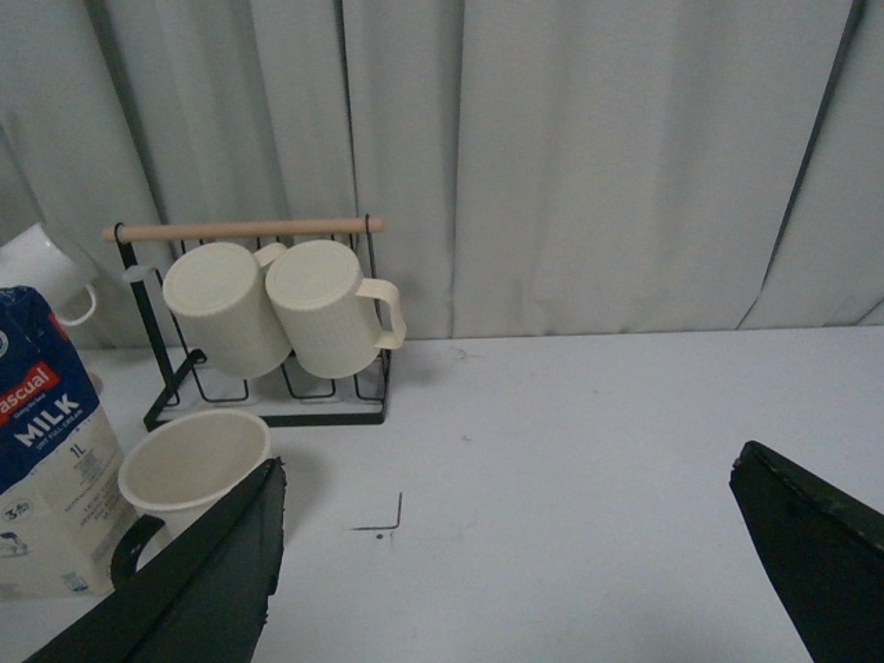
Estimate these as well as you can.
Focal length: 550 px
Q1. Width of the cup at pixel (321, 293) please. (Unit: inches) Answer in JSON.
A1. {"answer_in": 3.4}

